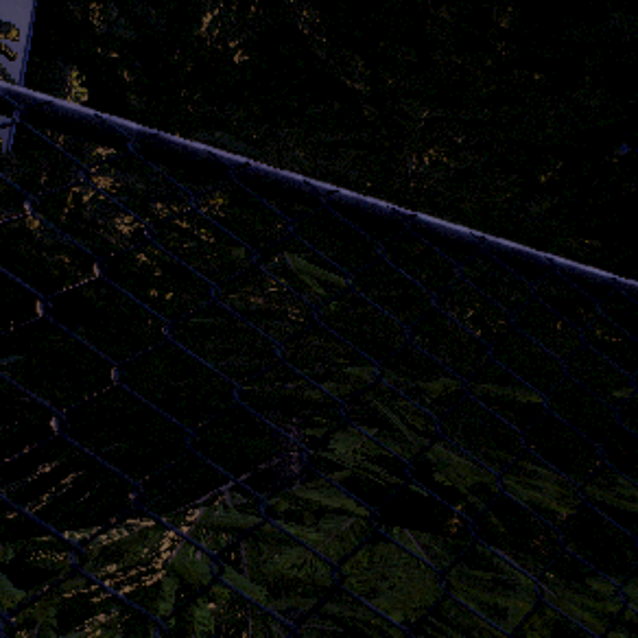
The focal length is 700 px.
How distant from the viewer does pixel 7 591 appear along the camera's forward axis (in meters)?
2.00

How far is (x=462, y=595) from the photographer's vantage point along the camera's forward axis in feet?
7.40

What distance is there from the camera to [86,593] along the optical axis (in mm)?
2031

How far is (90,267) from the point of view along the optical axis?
81.3 inches

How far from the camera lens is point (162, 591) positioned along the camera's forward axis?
6.72 feet

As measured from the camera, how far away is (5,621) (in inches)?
22.3

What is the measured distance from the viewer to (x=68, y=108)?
0.93 m
